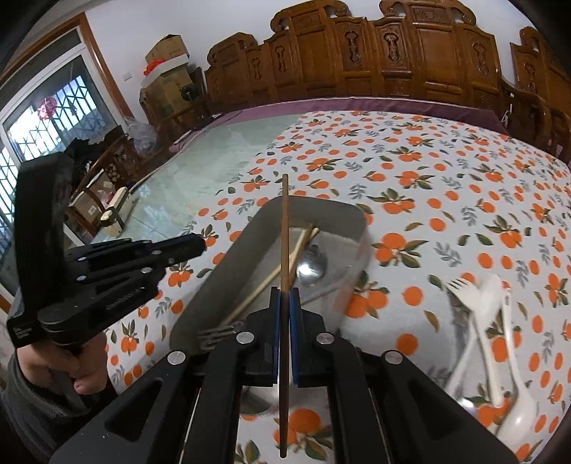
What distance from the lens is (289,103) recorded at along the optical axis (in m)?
1.15

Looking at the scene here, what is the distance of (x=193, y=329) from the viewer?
197 millimetres

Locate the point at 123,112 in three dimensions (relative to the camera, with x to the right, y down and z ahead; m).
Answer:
(-1.505, -1.203, 1.379)

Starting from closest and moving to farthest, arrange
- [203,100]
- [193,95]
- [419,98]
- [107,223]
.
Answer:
[107,223]
[419,98]
[193,95]
[203,100]

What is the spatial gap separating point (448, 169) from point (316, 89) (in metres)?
1.13

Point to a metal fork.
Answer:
(218, 334)

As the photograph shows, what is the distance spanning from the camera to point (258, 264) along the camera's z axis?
0.27 meters

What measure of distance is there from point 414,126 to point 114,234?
0.81 metres

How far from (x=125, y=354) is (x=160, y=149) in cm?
179.7

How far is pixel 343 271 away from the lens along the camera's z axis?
22.5 cm

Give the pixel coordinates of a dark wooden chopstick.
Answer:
[284,232]

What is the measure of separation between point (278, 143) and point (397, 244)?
38.5cm

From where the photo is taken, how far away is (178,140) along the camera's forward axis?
136.5 centimetres

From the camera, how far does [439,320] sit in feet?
0.51

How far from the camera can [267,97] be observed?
1.30 metres

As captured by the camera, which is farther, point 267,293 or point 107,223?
point 107,223

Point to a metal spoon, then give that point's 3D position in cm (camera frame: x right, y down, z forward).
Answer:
(311, 268), at (2.7, 2.8, 22.2)

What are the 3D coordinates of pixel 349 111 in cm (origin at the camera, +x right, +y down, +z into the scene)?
(18.2, -36.3, 52.1)

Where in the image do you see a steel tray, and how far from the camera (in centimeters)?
(228, 261), 22.4 centimeters

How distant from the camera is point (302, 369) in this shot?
0.224ft

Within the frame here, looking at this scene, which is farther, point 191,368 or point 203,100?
point 203,100
